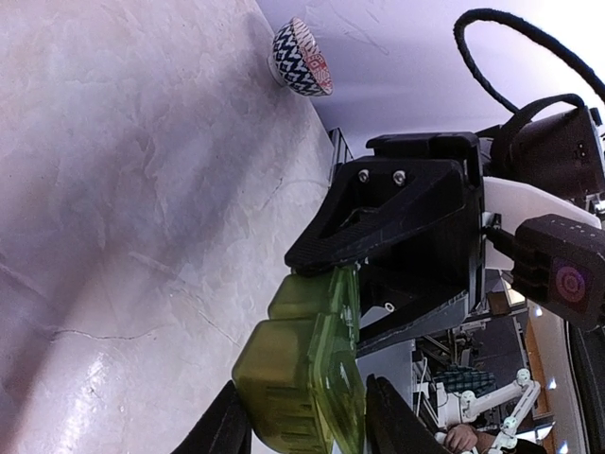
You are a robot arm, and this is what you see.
(1) After going 680 millimetres forward, am I still short of the patterned bowl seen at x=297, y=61?
A: No
B: Yes
Solution: A: No
(2) In the wrist view, how should the gripper be shifted to sit in line with the patterned bowl?
A: 7 millimetres to the left, 103 millimetres up
B: 7 millimetres to the left, 103 millimetres down
Solution: A: 7 millimetres to the left, 103 millimetres up
